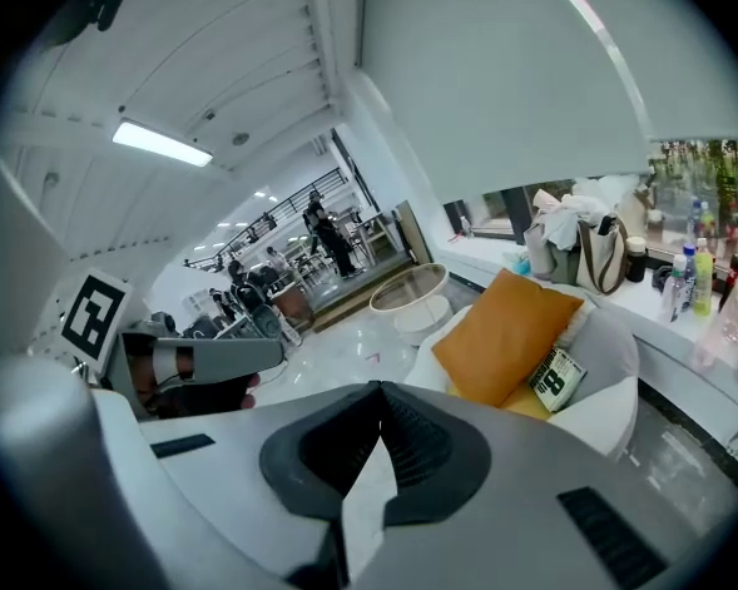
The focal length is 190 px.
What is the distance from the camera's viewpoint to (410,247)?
2903mm

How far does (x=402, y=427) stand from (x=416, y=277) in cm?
148.6

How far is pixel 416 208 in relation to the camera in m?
1.905

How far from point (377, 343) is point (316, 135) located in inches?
122.33

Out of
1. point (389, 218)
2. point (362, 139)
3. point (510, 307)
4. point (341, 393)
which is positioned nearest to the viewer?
point (341, 393)

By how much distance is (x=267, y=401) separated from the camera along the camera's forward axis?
1.838m

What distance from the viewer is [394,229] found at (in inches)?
119.56

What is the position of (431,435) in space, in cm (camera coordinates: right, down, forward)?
(2.5, 5.9, 6.7)

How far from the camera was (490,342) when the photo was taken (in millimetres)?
612

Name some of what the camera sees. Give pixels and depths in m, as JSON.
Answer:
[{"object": "pillow", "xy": [508, 335], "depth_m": 0.567}]

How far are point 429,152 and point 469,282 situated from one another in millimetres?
1220

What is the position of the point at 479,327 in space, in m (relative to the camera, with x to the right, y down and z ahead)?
(0.442, 0.134, 0.687)

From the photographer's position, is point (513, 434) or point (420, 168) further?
point (420, 168)

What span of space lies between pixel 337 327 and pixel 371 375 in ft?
4.102

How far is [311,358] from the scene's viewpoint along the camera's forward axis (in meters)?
2.178

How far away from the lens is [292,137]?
2297 mm

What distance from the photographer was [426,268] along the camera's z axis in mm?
1449

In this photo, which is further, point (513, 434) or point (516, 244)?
point (516, 244)
